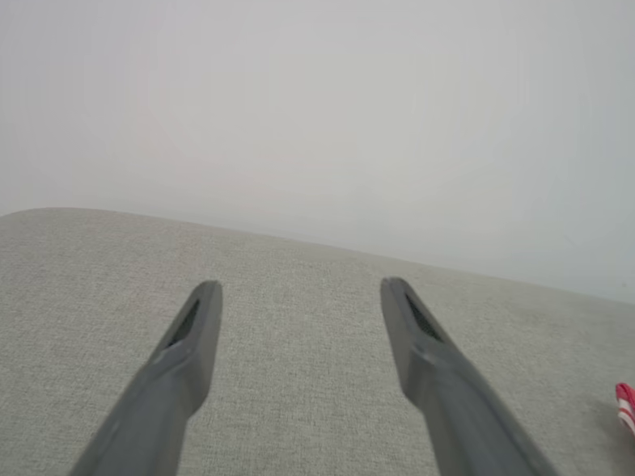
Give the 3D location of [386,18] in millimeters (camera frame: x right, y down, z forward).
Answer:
(87, -277, 513)

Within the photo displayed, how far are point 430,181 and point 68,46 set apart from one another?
52.2 cm

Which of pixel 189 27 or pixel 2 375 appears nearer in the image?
pixel 2 375

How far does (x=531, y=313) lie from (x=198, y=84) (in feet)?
1.586

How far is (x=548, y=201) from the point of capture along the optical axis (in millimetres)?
625

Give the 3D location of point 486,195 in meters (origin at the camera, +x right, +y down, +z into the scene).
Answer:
(0.259, -0.064, 0.616)

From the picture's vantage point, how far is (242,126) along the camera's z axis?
55.1 centimetres

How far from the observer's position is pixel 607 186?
2.036 ft

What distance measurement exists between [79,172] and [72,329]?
376 mm

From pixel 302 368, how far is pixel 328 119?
38.6cm

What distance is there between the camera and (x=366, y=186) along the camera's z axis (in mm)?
597

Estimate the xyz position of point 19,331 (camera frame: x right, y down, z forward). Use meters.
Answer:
(-0.201, 0.063, 0.253)

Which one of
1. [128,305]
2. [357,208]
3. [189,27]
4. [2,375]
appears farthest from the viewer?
[357,208]

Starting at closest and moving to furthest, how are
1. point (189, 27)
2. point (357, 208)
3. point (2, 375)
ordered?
point (2, 375)
point (189, 27)
point (357, 208)

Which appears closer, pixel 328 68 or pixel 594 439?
pixel 594 439

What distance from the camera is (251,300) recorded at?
0.324 metres

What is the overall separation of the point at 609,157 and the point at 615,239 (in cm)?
14.7

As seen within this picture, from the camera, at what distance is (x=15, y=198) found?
1.856ft

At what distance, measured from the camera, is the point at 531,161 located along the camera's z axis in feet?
1.964

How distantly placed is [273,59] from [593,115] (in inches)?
18.12

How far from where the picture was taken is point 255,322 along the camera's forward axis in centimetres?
29.9

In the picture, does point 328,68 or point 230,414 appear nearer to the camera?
point 230,414

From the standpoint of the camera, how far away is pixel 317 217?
2.005 feet
